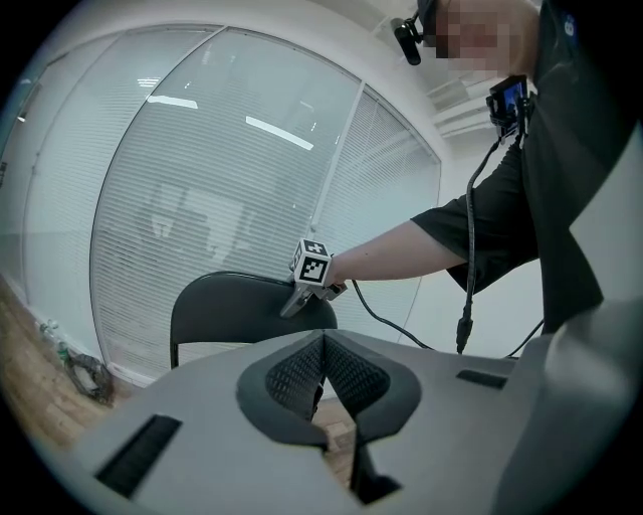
### Let me know the depth of the backrest at pixel [235, 302].
12.5 inches

### What's the z-distance of the spot at pixel [320, 238] from the camera?
31.5 inches

### Let me know the depth of the spot at pixel [242, 140].
22.4 inches

### Which sits in front relative to the camera, the spot at pixel [311, 213] or the spot at pixel [365, 248]?
the spot at pixel [365, 248]

### Estimate depth: the spot at pixel [249, 326].
13.1 inches

### Need depth of the spot at pixel [305, 186] from the camera.
29.0 inches

### What's the camera depth reading for the spot at pixel [322, 118]?
27.9 inches

### What distance separates the backrest at pixel [235, 302] from the spot at pixel [305, 186]?
25.3 inches

